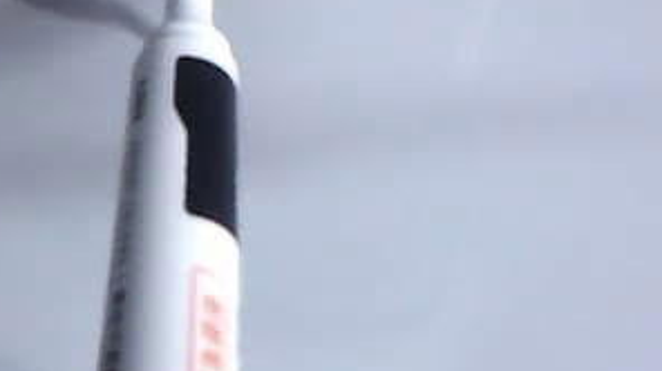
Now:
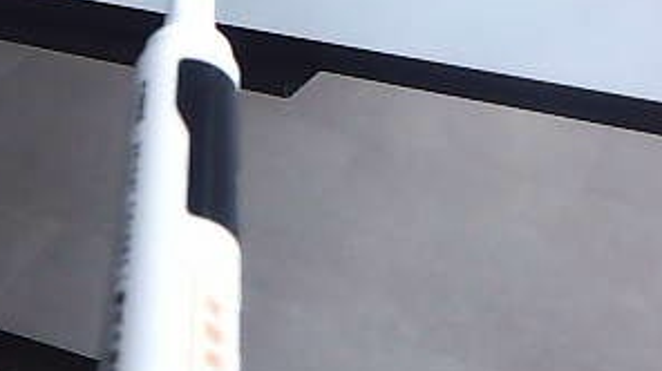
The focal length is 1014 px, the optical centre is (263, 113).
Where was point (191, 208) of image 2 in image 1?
moved
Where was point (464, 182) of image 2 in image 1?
hidden
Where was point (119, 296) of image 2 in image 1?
on the gripper
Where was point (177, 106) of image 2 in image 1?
moved
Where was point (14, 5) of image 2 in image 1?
out of view
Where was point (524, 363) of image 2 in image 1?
out of view
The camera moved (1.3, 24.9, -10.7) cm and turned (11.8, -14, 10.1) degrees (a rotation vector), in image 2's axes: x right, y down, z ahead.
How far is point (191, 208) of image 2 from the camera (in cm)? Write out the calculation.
In image 1: it moved, so can't triangulate
Depth ≈ 11.5 cm
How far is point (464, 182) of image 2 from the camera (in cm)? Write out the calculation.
In image 1: hidden, so can't triangulate
Depth ≈ 137.9 cm
